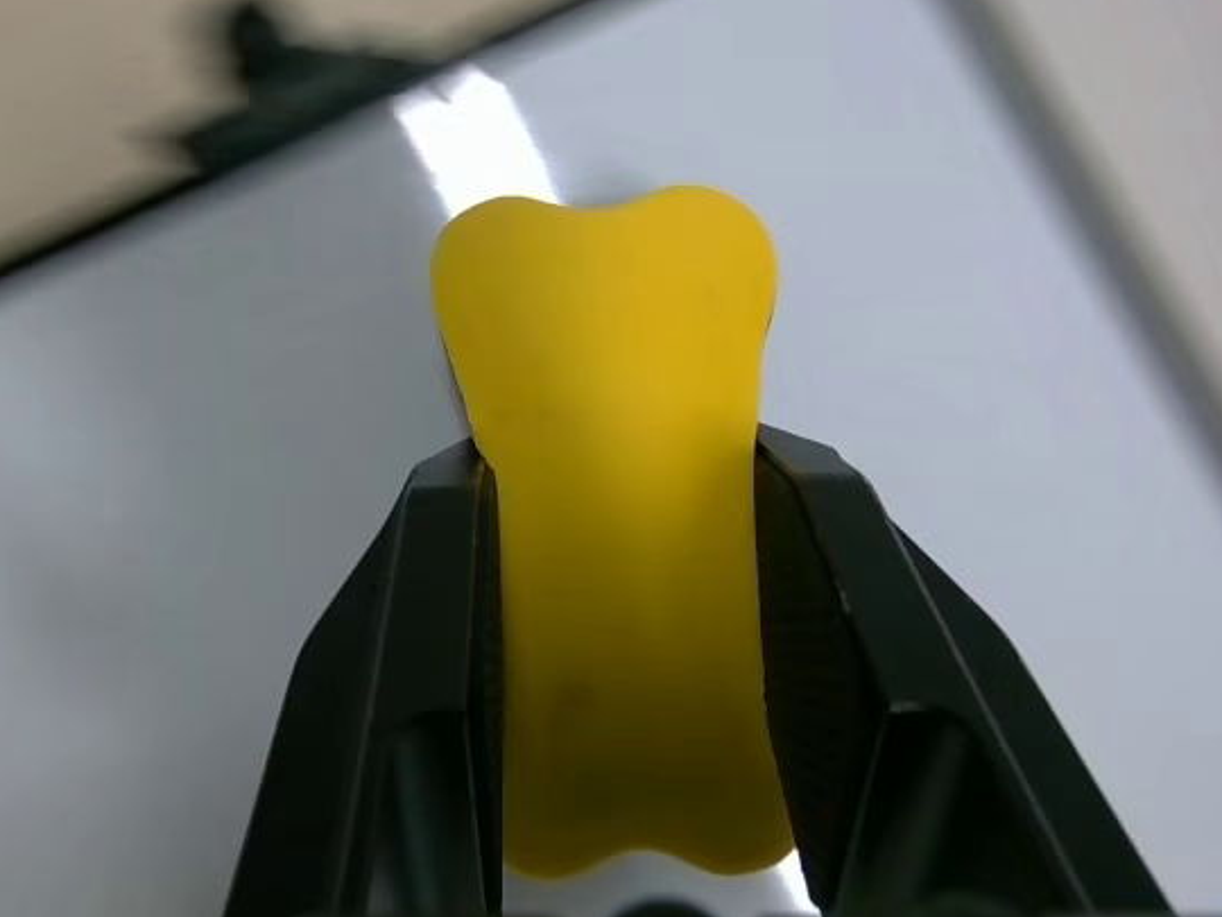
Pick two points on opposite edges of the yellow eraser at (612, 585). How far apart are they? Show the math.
Actual size ≈ 6.4 cm
Opposite edges: (602, 209), (620, 854)
Size in the image = √((620 - 602)² + (854 - 209)²) = 645 px
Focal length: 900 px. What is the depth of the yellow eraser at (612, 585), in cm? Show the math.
Depth = focal length · actual size / size in the image = 900 · 6.4 / 645 = 8.9 cm
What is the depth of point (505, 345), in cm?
9.1
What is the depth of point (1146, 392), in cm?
11.4
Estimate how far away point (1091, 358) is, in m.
0.113
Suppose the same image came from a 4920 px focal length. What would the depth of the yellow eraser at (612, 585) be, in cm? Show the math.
Depth = focal length · actual size / size in the image = 4920 · 6.4 / 645 = 48.8 cm
